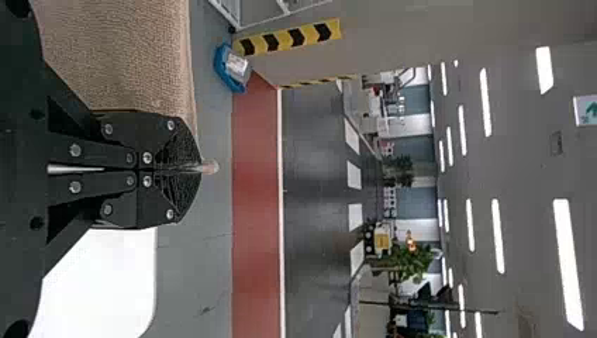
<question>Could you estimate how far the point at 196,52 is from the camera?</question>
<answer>approx. 1.84 metres</answer>
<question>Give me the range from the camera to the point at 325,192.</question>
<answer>approx. 4.71 metres</answer>
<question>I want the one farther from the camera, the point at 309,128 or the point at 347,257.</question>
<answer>the point at 347,257</answer>
